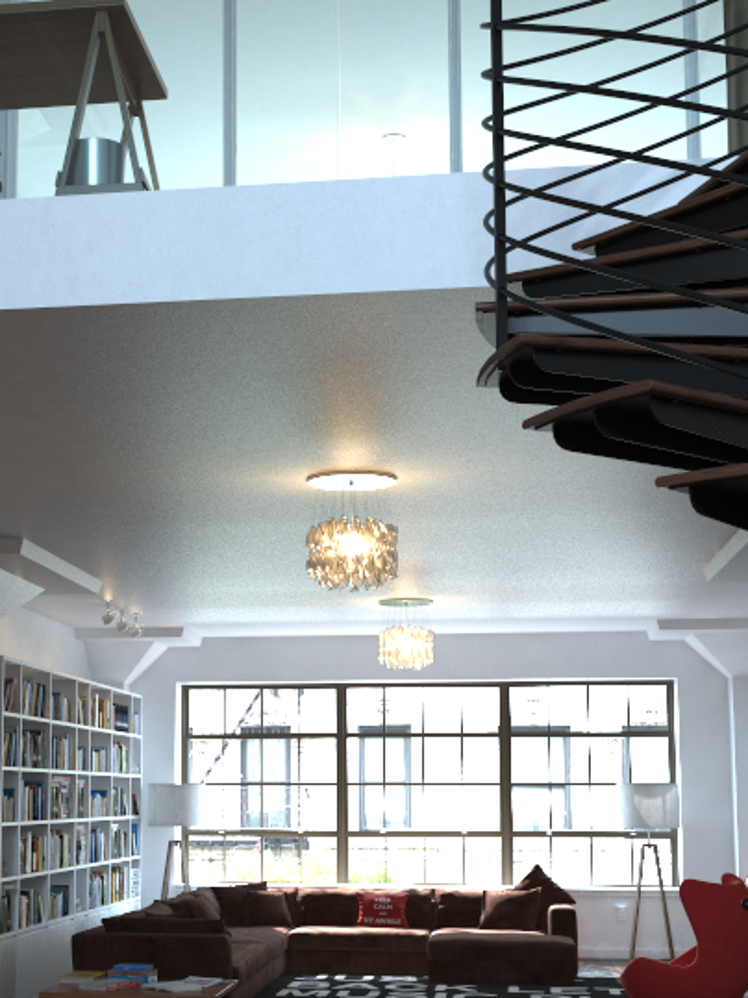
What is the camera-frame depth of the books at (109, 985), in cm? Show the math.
Opposite edges: (77, 984), (141, 984)
Real size across the view: about 39.6 cm
Size in the image = 141 - 77 = 64 px
Focal length: about 1640 px
Depth = focal length * real size / size in the image = 1640 * 39.6 / 64 = 1014.8 cm
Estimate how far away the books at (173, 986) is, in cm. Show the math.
Opposite edges: (143, 991), (202, 985)
Real size across the view: about 37.0 cm
Size in the image = sqrt((202 - 143)^2 + (991 - 985)^2) = 59 px
Depth = focal length * real size / size in the image = 1640 * 37.0 / 59 = 1028.5 cm
